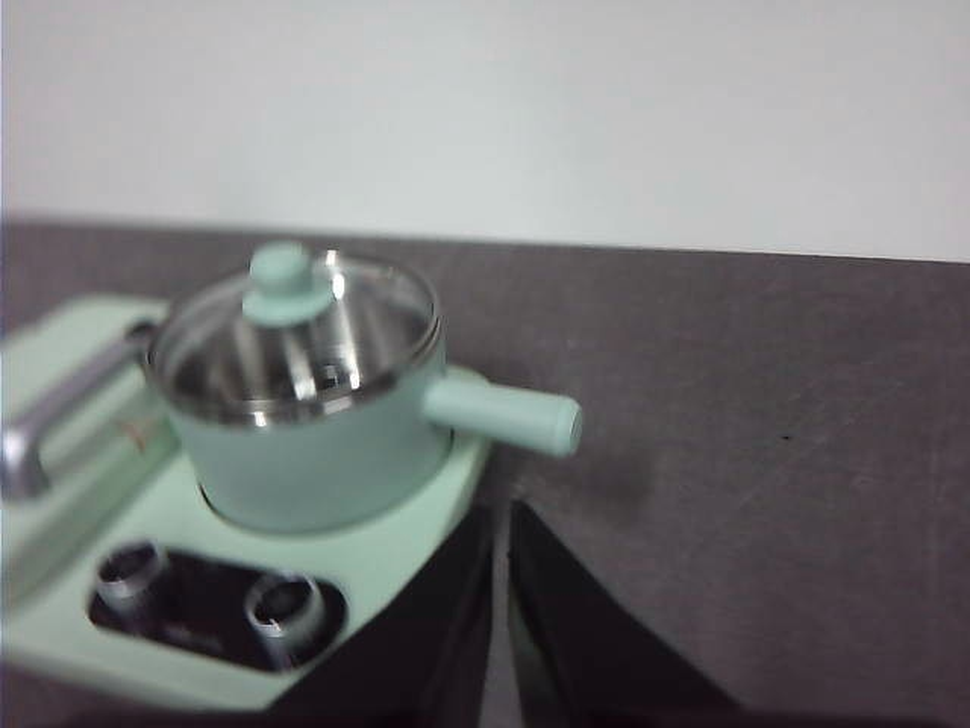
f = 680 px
gripper axis vs the lid: inside 5 centimeters? Format: JSON
Answer: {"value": false}
How far does the silver handle sit to either side of the jaws (centimetres)? Format: JSON Count left as positive.
Answer: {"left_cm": 23.8}
In this picture, how far from the camera is the silver handle (centimetres)? Format: JSON
Answer: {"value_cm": 34.5}
